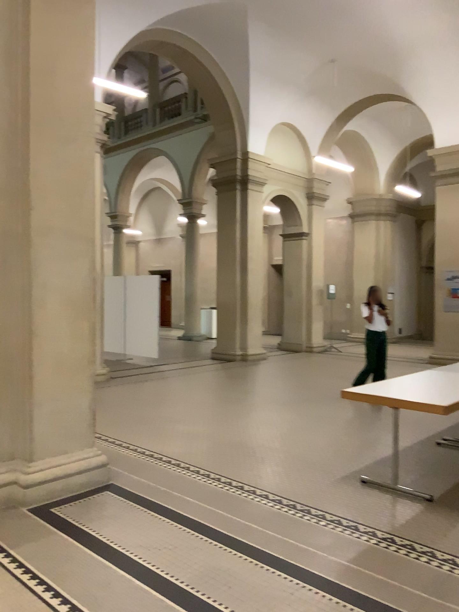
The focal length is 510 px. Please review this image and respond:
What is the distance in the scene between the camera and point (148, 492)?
152 inches

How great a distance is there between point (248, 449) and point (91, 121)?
3177 mm

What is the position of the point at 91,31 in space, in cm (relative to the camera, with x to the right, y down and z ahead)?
(-110, -215, 401)

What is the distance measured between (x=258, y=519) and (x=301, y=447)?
152cm

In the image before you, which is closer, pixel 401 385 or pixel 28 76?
pixel 28 76

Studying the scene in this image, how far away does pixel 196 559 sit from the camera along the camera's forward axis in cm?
290

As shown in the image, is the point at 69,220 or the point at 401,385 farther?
the point at 401,385

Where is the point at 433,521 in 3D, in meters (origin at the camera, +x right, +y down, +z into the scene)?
(1.34, 1.44, 3.38)

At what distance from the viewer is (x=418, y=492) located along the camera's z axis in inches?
151

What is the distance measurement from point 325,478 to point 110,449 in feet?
6.35

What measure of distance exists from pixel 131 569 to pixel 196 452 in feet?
6.25

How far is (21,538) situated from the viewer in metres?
3.13

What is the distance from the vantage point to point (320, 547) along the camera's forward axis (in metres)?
3.05

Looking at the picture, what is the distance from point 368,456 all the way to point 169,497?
6.21 feet

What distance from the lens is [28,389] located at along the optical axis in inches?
149

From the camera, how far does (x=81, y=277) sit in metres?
3.96

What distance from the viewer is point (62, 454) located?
3.92 metres

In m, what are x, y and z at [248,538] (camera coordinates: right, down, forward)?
(0.11, 1.45, 3.17)

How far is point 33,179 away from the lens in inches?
150

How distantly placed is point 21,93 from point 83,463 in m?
2.83
